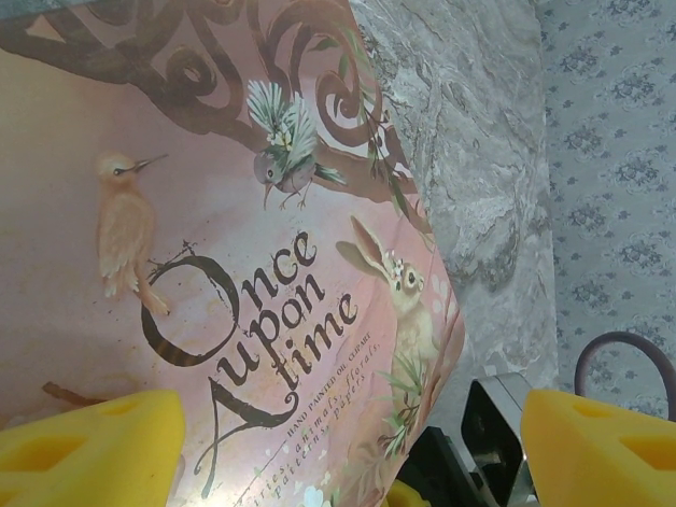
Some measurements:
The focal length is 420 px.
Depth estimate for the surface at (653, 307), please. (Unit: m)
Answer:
It's about 0.576 m away.
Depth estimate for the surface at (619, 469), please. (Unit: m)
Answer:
It's about 0.060 m away.
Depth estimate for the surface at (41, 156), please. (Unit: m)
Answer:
It's about 0.083 m away.
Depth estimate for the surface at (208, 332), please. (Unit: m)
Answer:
It's about 0.108 m away.
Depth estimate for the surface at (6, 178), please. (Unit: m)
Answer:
It's about 0.079 m away.
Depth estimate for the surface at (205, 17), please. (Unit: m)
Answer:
It's about 0.109 m away.
